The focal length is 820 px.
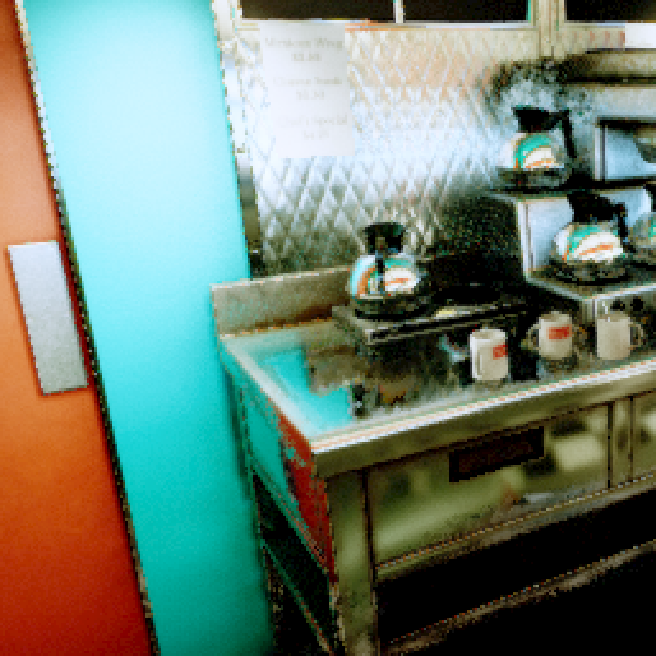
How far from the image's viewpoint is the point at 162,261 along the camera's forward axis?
244 centimetres

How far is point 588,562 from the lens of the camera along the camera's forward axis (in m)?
2.17

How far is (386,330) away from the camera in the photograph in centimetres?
223

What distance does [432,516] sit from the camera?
6.06ft

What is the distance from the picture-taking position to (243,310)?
246 centimetres

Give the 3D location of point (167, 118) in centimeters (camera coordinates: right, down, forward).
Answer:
(-39, -55, 235)

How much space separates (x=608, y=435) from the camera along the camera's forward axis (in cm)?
197

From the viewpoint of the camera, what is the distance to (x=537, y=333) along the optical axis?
222cm

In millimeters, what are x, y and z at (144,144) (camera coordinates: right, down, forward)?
(-451, -479, 2350)

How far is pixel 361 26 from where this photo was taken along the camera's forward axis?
2398 mm

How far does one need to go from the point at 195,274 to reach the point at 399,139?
2.36ft

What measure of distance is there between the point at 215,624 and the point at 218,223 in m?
1.29

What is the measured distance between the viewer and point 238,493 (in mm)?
2671

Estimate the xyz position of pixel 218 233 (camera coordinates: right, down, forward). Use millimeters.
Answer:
(-282, -263, 2463)

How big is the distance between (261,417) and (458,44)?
1.27 m
